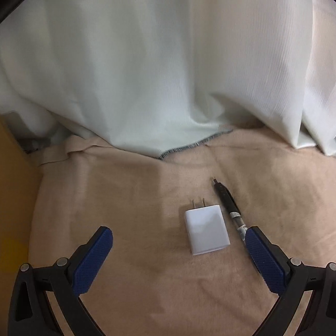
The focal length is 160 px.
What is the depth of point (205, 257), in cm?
15.9
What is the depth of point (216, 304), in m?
0.131
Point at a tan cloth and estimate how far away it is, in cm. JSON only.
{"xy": [150, 284], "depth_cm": 14.5}
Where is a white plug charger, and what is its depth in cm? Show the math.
Location: (207, 233)
Edges: (186, 229), (224, 220)
Span in the image = √((224 − 186)² + (229 − 220)²) = 39 px
Physical span ≈ 4.0 cm
Depth = focal length × physical span ÷ span in the image = 160 × 4.0 ÷ 39 = 16.4 cm
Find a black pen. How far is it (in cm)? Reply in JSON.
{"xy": [227, 204], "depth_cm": 18.3}
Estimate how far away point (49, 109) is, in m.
0.158
